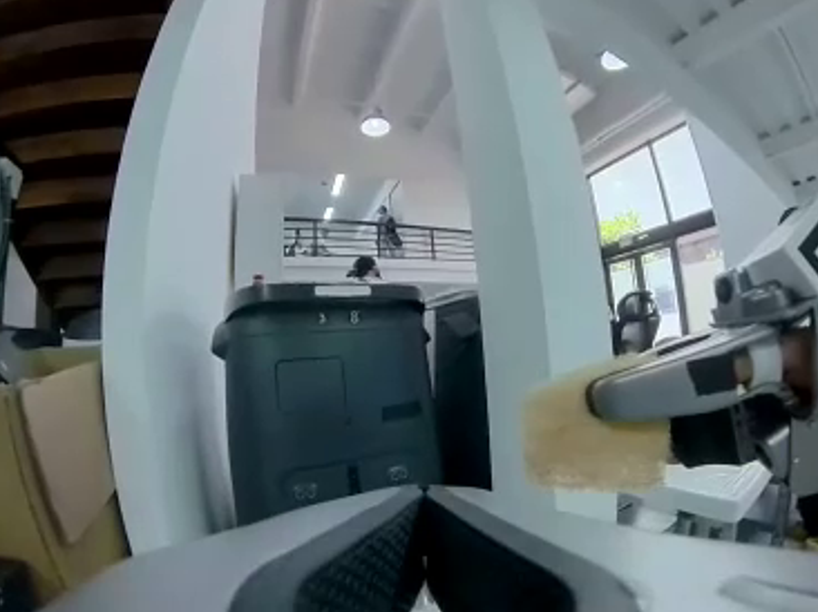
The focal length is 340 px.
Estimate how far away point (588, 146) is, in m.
5.54
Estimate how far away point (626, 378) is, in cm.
16.5
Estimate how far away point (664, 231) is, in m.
5.19
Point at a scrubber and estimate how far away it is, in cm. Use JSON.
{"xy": [571, 432], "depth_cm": 18.2}
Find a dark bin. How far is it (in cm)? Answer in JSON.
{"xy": [347, 398], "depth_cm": 78.8}
